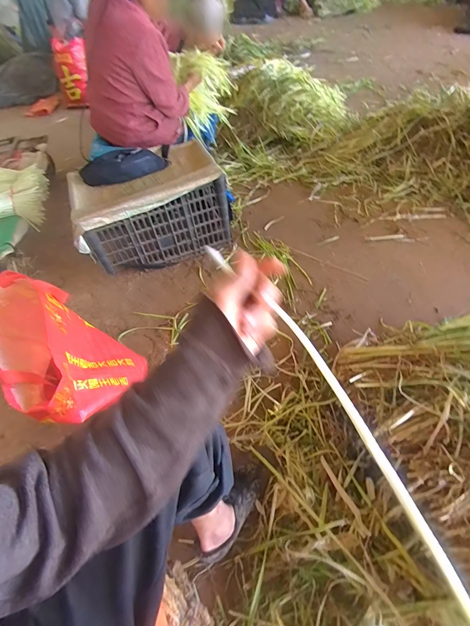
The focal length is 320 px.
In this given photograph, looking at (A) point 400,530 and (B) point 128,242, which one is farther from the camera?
(B) point 128,242

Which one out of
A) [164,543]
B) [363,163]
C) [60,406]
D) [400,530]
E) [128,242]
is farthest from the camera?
[363,163]

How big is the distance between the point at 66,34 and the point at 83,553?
2696 mm

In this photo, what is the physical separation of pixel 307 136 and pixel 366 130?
292mm

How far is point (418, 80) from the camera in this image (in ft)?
6.97

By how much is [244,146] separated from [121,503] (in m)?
1.81

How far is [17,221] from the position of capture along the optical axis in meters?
1.18

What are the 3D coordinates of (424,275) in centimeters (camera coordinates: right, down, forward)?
(64.4, -12.7, 107.2)

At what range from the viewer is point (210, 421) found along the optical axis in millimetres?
313

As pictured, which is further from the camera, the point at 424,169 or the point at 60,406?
the point at 424,169

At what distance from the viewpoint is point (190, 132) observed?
4.668 ft

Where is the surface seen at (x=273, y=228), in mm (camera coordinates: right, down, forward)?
(160, -353, 1323)

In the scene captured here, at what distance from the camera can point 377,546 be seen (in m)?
0.60

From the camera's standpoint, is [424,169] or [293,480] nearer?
[293,480]

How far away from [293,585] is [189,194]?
104.7 cm

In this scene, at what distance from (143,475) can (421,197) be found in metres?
1.51

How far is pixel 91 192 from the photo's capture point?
3.717 ft

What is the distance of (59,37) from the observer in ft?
6.18

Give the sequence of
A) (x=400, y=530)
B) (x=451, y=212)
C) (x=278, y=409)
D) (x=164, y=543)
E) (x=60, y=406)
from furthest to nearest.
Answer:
(x=451, y=212) → (x=278, y=409) → (x=400, y=530) → (x=60, y=406) → (x=164, y=543)

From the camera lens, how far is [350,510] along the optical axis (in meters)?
0.63

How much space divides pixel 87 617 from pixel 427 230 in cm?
142.3

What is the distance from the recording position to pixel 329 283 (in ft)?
3.61

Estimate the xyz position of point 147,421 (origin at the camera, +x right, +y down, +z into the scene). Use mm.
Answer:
(-80, 100, 290)
